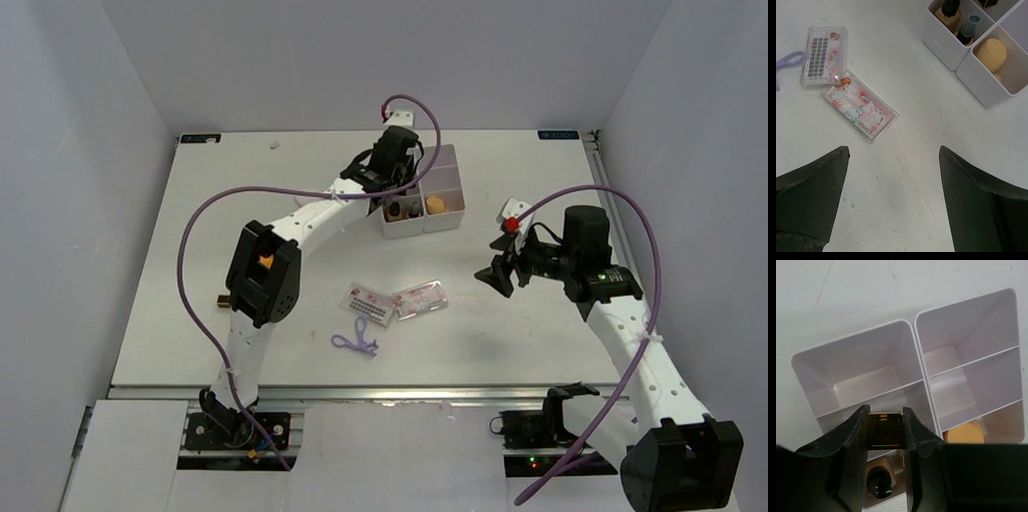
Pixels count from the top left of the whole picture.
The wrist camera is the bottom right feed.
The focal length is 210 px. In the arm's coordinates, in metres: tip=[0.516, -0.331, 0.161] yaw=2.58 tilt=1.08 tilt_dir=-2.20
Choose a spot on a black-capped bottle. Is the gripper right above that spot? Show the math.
Black-capped bottle: at (878, 483)
Spot straight below the gripper: (886, 411)
Gap right in the picture ≈ -0.003 m
Gap up in the picture ≈ -0.059 m
Picture right, in the arm's axes = (cos(yaw), sin(yaw)) = (cos(2.58), sin(2.58)) = (-0.846, 0.533)
Picture up, in the arm's axes = (-sin(yaw), cos(yaw)) = (-0.533, -0.846)
Move = gap right × picture right + gap up × picture up = -0.003 × (-0.846, 0.533) + (-0.059) × (-0.533, -0.846) = (0.034, 0.048) m
Target = tip + move = (0.516, -0.331) + (0.034, 0.048) = (0.550, -0.283) m
Distance to move = √(0.034² + 0.048²) = 0.059 m
Lined up (within 0.02 m)? 0.059 ≥ 0.02, so no
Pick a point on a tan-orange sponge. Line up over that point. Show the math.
Tan-orange sponge: at (965, 432)
Spot straight below the gripper: (886, 411)
Gap right in the picture ≈ 0.083 m
Gap up in the picture ≈ -0.016 m
Picture right, in the arm's axes = (cos(yaw), sin(yaw)) = (cos(2.58), sin(2.58)) = (-0.846, 0.533)
Picture up, in the arm's axes = (-sin(yaw), cos(yaw)) = (-0.533, -0.846)
Move = gap right × picture right + gap up × picture up = 0.083 × (-0.846, 0.533) + (-0.016) × (-0.533, -0.846) = (-0.062, 0.058) m
Target = tip + move = (0.516, -0.331) + (-0.062, 0.058) = (0.454, -0.273) m
Distance to move = √((-0.062)² + 0.058²) = 0.085 m
Lined up already (within 0.02 m)? 0.085 ≥ 0.02, so no
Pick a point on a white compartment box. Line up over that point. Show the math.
White compartment box: at (897, 346)
Spot straight below the gripper: (886, 411)
Gap right in the picture ≈ 0.013 m
Gap up in the picture ≈ 0.065 m
Picture right, in the arm's axes = (cos(yaw), sin(yaw)) = (cos(2.58), sin(2.58)) = (-0.846, 0.533)
Picture up, in the arm's axes = (-sin(yaw), cos(yaw)) = (-0.533, -0.846)
Move = gap right × picture right + gap up × picture up = 0.013 × (-0.846, 0.533) + 0.065 × (-0.533, -0.846) = (-0.046, -0.048) m
Target = tip + move = (0.516, -0.331) + (-0.046, -0.048) = (0.470, -0.379) m
Distance to move = √((-0.046)² + (-0.048)²) = 0.066 m
Lined up already (within 0.02 m)? 0.066 ≥ 0.02, so no
